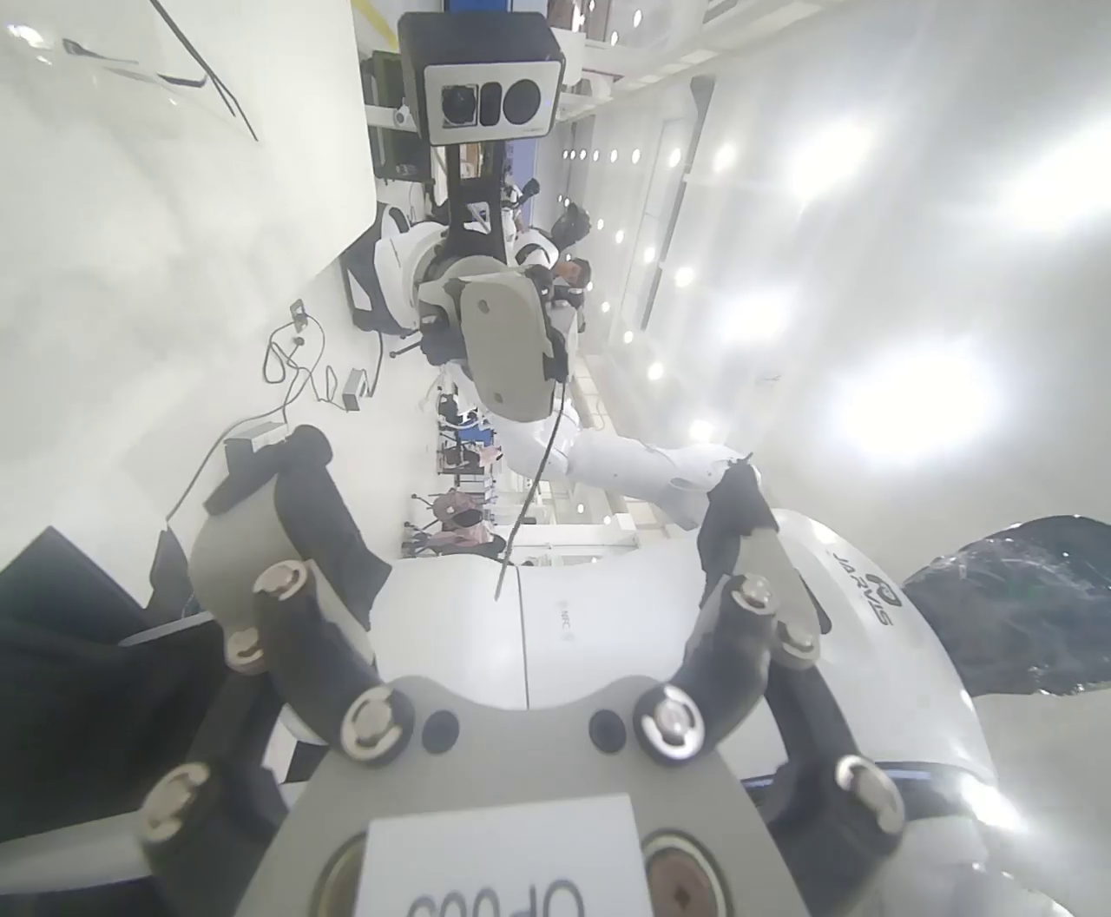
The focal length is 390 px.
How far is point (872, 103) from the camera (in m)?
3.421
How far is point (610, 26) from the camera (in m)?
5.066
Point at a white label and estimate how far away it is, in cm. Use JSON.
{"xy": [568, 858], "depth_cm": 4.6}
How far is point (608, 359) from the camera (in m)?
6.543
